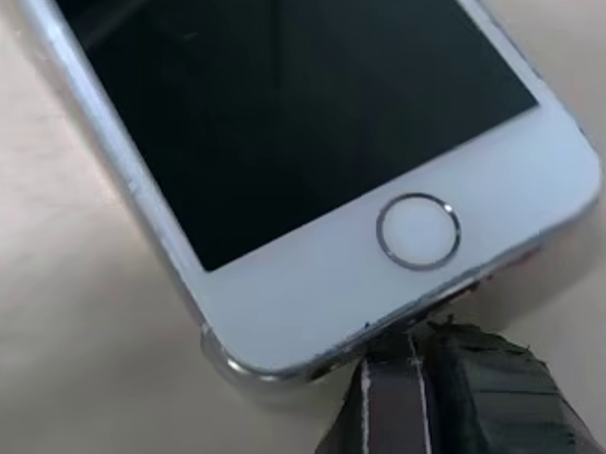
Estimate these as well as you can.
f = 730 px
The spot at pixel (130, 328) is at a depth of 4 inches.
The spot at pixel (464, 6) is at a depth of 4 inches.
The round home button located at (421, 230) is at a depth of 4 inches.
